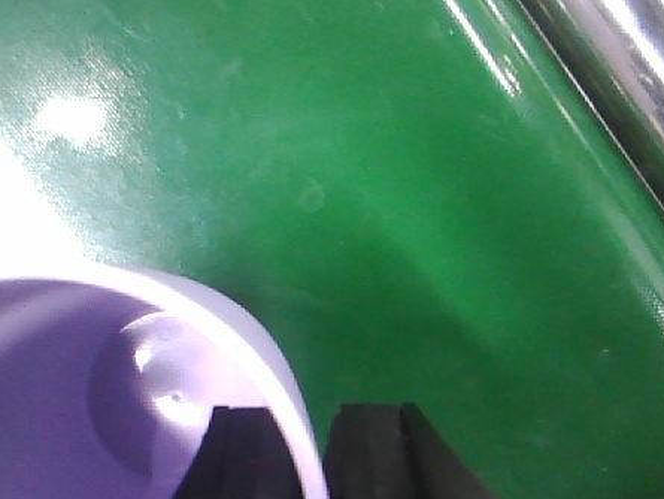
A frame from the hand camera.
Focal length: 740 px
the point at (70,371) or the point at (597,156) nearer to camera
The point at (70,371).
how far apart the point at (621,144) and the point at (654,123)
Approximately 0.010 meters.
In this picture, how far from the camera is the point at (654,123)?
Approximately 0.207 meters.
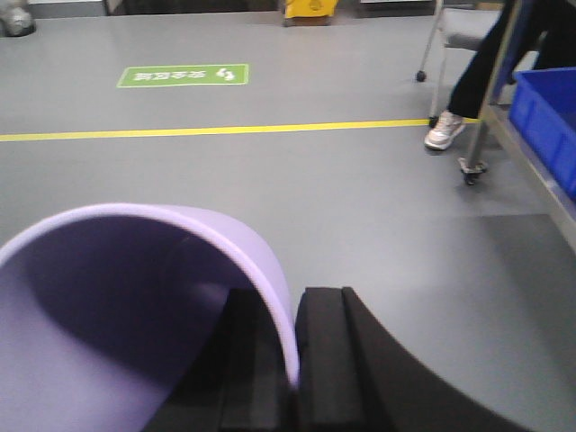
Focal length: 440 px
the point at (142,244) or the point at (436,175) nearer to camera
The point at (142,244).
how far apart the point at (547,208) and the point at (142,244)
Approximately 1.340 meters.
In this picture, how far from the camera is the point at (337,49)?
Approximately 2.939 meters.
